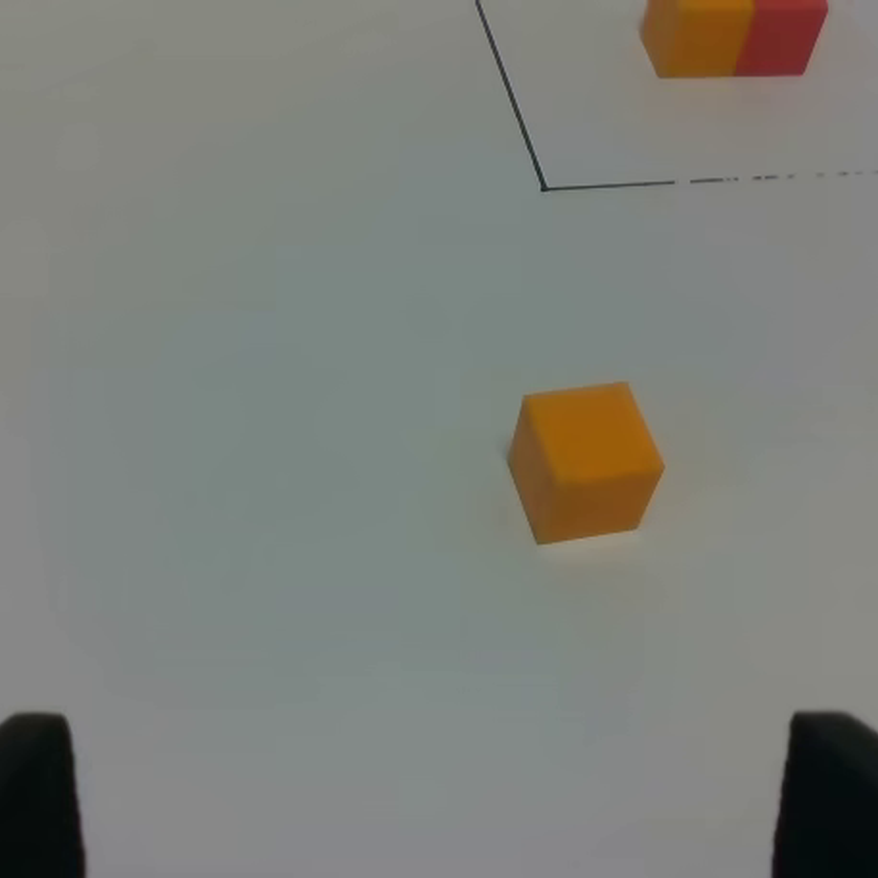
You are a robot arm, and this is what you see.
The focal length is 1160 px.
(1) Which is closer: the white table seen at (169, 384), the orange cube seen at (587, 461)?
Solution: the orange cube
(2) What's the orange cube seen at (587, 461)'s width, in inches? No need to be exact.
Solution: approximately 2 inches
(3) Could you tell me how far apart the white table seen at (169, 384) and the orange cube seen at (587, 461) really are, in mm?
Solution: approximately 139 millimetres
